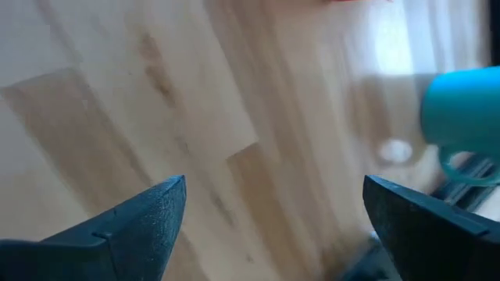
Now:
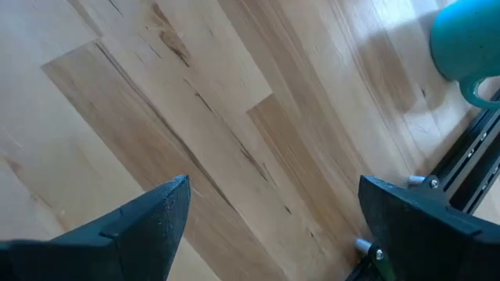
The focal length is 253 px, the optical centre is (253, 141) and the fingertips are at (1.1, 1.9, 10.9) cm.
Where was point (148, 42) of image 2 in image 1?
[132, 75]
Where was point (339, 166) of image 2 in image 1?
[309, 222]
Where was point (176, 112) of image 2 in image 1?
[151, 153]
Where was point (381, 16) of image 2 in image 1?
[380, 62]
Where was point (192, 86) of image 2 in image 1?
[173, 127]
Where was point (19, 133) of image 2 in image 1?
out of view
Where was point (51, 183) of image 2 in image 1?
out of view
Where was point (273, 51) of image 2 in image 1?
[266, 98]
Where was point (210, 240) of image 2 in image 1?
out of view
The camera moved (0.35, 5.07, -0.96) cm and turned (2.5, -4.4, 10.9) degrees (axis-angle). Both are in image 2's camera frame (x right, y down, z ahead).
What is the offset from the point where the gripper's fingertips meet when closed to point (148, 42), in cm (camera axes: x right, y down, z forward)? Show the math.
Match in image 1: (132, 75)
Lens distortion: small
Without the rotation = (132, 75) rotated by (-2.5, 4.4, -10.9) degrees = (147, 110)
Disparity in y = 110 - 42 = 68 px
Pixels from centre = 110 - 141 = -31 px
Depth = (focal length × move down - pixels from centre × move ahead) / disparity = (253 × 5.07 - (-31) × (-0.96)) / 68 = (1282.71 - 29.76) / 68 = 1252.95 / 68 = 18.4 cm
Right of the camera = (x - centre x) × depth / focal length = (148 - 253) × 18.4 / 253 = -7.6 cm
Down from the camera = (y - centre y) × depth / focal length = (42 - 141) × 18.4 / 253 = -7.2 cm
Offset = (right, down, depth) - fingertips = (-7.6, -7.2, 18.4) - (1.1, 1.9, 10.9) = (-8.7, -9.1, 7.5) cm
If I closed now, would that point be between the fingertips? no
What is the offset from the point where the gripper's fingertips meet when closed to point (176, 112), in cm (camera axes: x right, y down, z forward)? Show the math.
Match in image 1: (151, 153)
Lens distortion: small
Without the rotation = (151, 153) rotated by (-2.5, 4.4, -10.9) degrees = (177, 180)
Disparity in y = 180 - 112 = 68 px
Pixels from centre = 180 - 141 = 39 px
Depth = (focal length × move down - pixels from centre × move ahead) / disparity = (253 × 5.07 - 39 × (-0.96)) / 68 = (1282.71 - (-37.44)) / 68 = 1320.15 / 68 = 19.4 cm
Right of the camera = (x - centre x) × depth / focal length = (176 - 253) × 19.4 / 253 = -5.9 cm
Down from the camera = (y - centre y) × depth / focal length = (112 - 141) × 19.4 / 253 = -2.2 cm
Offset = (right, down, depth) - fingertips = (-5.9, -2.2, 19.4) - (1.1, 1.9, 10.9) = (-7.0, -4.1, 8.5) cm
If I closed now, would that point be between the fingertips? no
